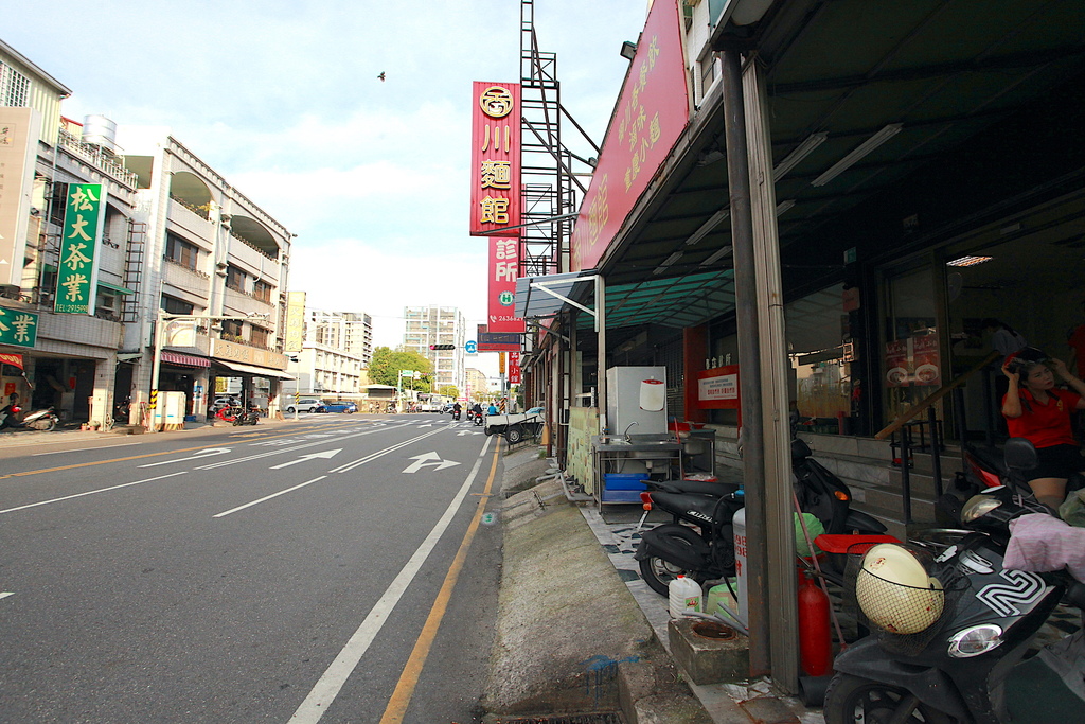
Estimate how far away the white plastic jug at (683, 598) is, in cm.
335.5
